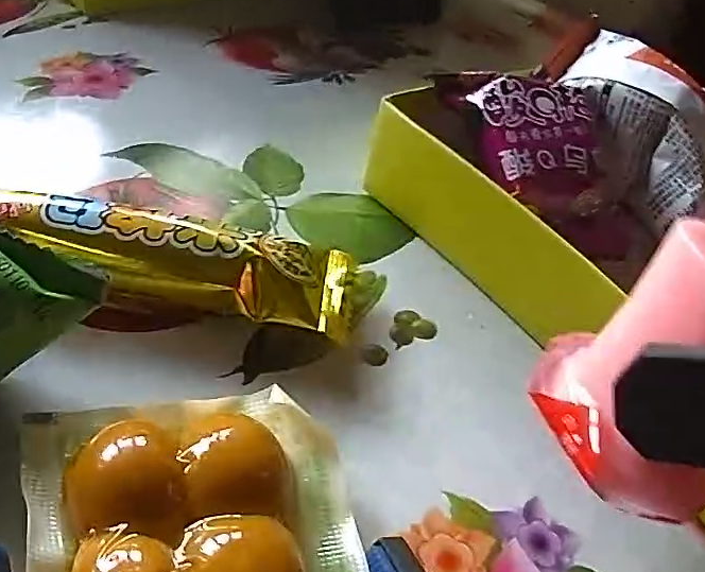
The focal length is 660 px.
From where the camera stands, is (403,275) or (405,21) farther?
(405,21)

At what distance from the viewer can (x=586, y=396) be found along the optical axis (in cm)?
10.7

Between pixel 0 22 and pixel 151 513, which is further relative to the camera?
pixel 0 22

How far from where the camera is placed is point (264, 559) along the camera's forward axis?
0.325 feet

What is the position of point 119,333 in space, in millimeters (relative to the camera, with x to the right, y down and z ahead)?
(-58, 11, 154)

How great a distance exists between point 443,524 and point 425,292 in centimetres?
7.3

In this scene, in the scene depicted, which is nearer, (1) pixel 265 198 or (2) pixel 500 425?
(2) pixel 500 425

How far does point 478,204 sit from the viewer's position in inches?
7.14

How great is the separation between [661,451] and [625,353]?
0.017 m

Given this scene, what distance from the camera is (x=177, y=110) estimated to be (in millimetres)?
241

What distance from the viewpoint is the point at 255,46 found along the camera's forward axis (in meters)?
0.304

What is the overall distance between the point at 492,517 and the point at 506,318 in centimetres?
6.6

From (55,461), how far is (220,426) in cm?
3.6

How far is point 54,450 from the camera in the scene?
12.0cm

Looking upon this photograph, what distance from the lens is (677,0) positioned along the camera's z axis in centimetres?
82.4

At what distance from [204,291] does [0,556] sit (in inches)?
3.14

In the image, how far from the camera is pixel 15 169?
0.650 ft

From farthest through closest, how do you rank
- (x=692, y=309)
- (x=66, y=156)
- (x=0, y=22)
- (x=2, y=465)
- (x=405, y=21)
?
1. (x=405, y=21)
2. (x=0, y=22)
3. (x=66, y=156)
4. (x=2, y=465)
5. (x=692, y=309)

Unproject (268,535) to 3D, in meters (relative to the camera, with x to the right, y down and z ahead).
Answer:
(-0.013, 0.042, 0.103)

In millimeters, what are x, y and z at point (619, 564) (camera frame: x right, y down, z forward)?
(68, 62, 137)

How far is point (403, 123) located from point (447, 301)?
0.176 feet

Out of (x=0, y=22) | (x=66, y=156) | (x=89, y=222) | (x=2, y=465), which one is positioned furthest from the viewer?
(x=0, y=22)

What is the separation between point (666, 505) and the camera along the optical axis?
102 millimetres
